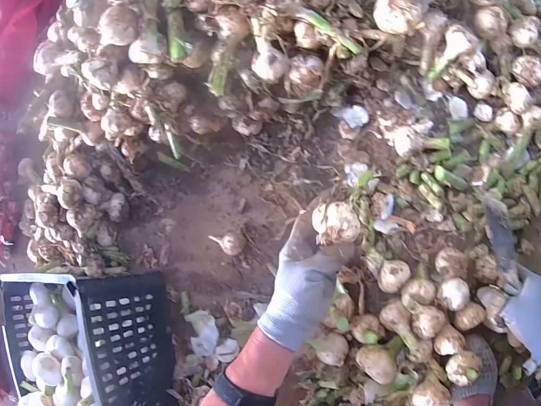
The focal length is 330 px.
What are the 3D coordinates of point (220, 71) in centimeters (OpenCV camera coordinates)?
(-7.2, -17.6, 41.9)

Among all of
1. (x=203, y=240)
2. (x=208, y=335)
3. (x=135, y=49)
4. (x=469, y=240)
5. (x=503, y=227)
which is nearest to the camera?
(x=503, y=227)

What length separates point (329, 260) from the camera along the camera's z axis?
332 millimetres

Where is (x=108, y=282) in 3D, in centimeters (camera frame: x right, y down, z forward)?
(-25.0, 11.4, 44.6)

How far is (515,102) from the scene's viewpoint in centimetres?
40.6

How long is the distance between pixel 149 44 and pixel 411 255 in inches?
19.45

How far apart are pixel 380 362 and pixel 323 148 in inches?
13.80

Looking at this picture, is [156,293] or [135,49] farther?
[156,293]

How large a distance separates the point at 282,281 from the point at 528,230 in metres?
0.43

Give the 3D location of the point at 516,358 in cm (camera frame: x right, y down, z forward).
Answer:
(41.4, 26.9, 40.0)

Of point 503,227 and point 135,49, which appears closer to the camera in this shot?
point 503,227

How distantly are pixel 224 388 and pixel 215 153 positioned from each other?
405mm

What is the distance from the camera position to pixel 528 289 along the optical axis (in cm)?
29.3

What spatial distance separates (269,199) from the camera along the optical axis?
0.55 meters

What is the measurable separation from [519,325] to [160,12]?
616 mm

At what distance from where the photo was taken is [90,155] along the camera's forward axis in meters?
0.57

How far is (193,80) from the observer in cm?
48.6

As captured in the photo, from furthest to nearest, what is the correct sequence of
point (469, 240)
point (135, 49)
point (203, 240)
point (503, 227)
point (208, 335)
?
point (203, 240)
point (208, 335)
point (469, 240)
point (135, 49)
point (503, 227)

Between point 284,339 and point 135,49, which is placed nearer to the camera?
point 284,339

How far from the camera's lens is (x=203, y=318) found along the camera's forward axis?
53.9 centimetres

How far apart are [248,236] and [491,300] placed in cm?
38.5

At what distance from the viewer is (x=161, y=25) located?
0.39 metres

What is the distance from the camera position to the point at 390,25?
35.7 centimetres
